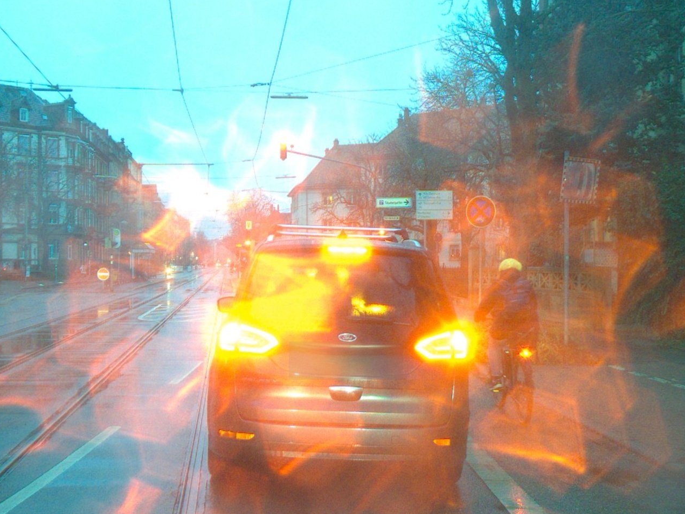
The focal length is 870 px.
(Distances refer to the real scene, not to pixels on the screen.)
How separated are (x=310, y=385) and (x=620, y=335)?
14.8 metres

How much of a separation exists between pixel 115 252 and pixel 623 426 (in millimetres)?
40782

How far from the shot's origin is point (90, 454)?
6.98 metres

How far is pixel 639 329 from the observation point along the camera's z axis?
2046 cm

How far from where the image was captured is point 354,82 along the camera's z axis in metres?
35.6

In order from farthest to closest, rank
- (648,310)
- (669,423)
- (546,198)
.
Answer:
(546,198) > (648,310) > (669,423)

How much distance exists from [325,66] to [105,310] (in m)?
43.1

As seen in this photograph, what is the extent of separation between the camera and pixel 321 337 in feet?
18.1

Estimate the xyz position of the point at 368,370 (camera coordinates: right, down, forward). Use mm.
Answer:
(165, 684, 5522)

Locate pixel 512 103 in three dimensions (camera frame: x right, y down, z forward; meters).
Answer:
(2.93, -2.53, 15.21)

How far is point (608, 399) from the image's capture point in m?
10.8

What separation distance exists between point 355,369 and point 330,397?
0.24 meters

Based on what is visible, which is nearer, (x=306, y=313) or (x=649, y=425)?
(x=306, y=313)

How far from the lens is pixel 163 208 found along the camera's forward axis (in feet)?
155

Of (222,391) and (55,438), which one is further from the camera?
(55,438)

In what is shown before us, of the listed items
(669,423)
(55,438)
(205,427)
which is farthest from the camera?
(669,423)

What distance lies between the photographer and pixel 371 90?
116 feet

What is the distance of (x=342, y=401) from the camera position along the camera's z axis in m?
5.47

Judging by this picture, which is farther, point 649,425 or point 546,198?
point 546,198

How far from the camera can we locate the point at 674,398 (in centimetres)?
1064

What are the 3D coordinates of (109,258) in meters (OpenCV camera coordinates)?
(-12.61, 0.04, 46.54)

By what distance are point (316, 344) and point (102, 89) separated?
34902 millimetres

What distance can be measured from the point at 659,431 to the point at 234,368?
505 cm
